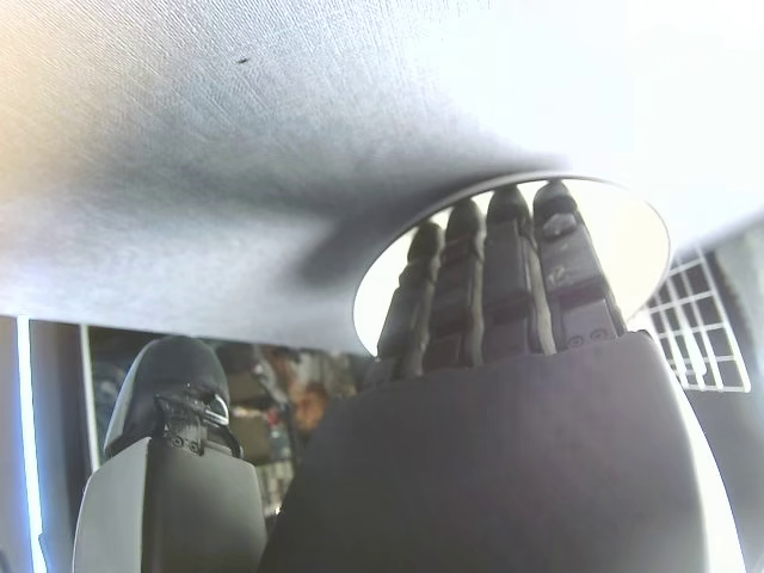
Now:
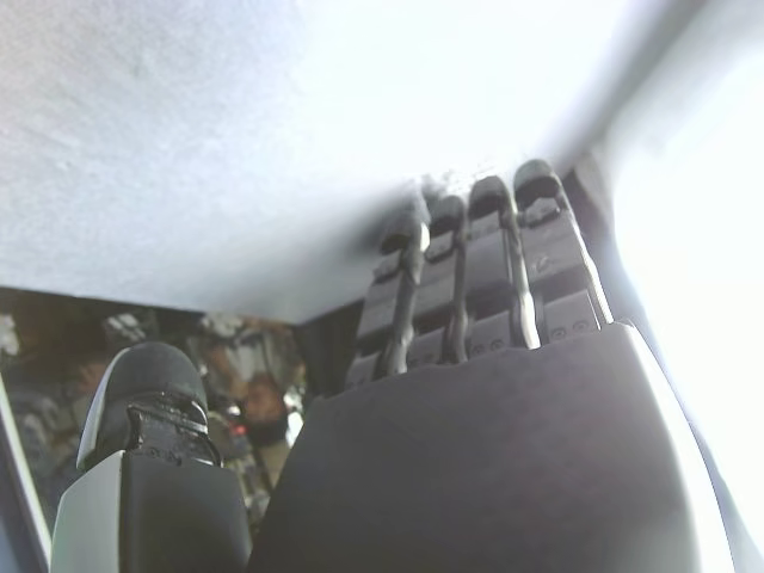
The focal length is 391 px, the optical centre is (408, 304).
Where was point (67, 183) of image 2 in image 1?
[222, 248]
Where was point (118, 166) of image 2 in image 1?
[282, 237]
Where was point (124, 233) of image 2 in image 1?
[258, 290]
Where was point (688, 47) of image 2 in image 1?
out of view
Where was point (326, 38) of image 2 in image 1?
[578, 129]
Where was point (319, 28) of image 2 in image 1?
[578, 117]
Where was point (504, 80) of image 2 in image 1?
[728, 175]
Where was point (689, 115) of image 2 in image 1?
out of view
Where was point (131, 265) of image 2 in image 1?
[251, 314]
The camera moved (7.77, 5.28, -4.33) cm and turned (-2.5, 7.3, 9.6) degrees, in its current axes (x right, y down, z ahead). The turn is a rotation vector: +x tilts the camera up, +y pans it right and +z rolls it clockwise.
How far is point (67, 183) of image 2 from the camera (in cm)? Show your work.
In image 1: (222, 248)
Lens distortion: small
With the camera's turn undone = (222, 248) rotated by (2.5, -7.3, -9.6) degrees = (146, 265)
Disparity in y = 265 - 183 = 82 px
Pixels from centre = 265 - 304 = -39 px
Depth = (focal length · move down - pixels from centre · move ahead) / disparity = (391 · 5.28 - (-39) · (-4.33)) / 82 = (2064.48 - 168.87) / 82 = 1895.61 / 82 = 23.1 cm
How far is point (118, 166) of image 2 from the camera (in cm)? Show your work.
In image 1: (282, 237)
Lens distortion: small
With the camera's turn undone = (282, 237) rotated by (2.5, -7.3, -9.6) degrees = (212, 243)
Disparity in x = 212 - 118 = 94 px
Pixels from centre = 212 - 408 = -196 px
Depth = (focal length · move right - pixels from centre · move ahead) / disparity = (391 · 7.77 - (-196) · (-4.33)) / 94 = (3038.07 - 848.68) / 94 = 2189.39 / 94 = 23.3 cm
